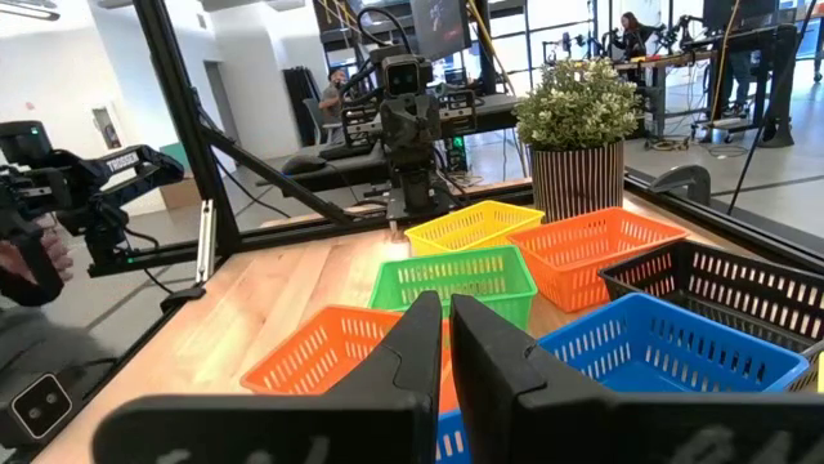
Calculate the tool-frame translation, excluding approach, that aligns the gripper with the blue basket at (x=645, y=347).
16.9 cm to the right, 13.8 cm down
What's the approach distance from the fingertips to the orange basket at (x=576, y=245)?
36.5 cm
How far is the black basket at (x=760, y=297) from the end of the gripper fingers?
37.0 cm
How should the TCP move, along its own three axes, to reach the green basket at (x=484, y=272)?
6.3 cm to the right, 13.2 cm down, 29.7 cm forward
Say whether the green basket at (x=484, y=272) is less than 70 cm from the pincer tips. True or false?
true
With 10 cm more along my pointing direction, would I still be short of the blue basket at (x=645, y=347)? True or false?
true
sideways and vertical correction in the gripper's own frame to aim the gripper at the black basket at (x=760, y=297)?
28.0 cm to the right, 11.5 cm down
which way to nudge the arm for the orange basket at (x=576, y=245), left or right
right
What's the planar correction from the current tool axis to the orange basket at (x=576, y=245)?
18.2 cm to the right, 13.0 cm down
